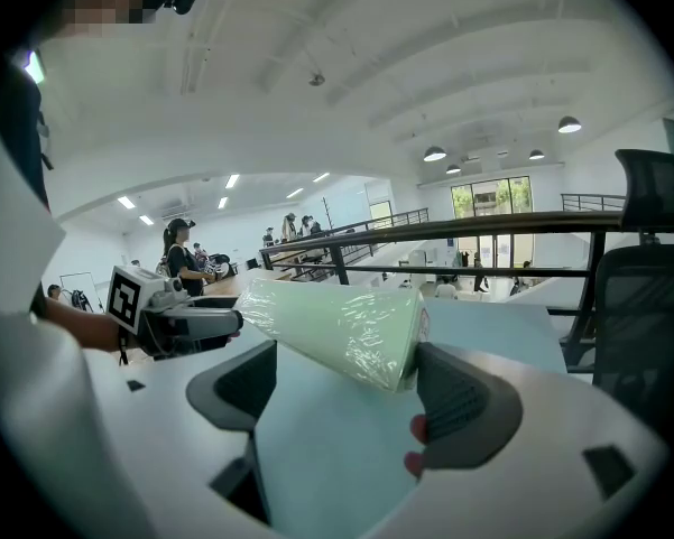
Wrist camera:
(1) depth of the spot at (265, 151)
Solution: I'd say 212.8 centimeters.
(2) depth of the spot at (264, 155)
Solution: I'd say 212.9 centimeters.
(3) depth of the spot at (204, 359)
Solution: I'd say 51.4 centimeters.
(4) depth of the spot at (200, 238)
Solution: I'd say 514.0 centimeters.
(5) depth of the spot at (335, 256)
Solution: I'd say 121.4 centimeters.
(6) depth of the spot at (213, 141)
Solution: I'd say 158.8 centimeters.
